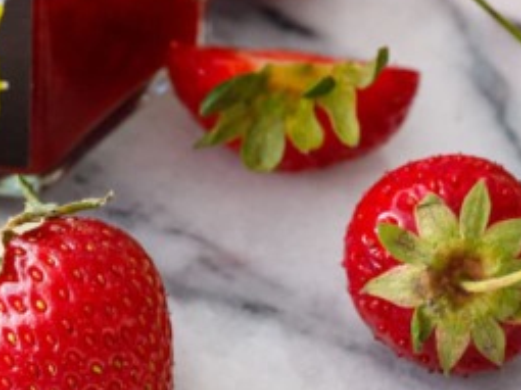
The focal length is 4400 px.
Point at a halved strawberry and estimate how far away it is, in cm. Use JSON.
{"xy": [291, 103], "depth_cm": 54.6}
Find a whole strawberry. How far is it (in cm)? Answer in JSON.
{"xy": [62, 342], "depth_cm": 50.3}
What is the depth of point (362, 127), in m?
0.549
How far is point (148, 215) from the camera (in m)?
0.551
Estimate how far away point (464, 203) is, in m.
0.512
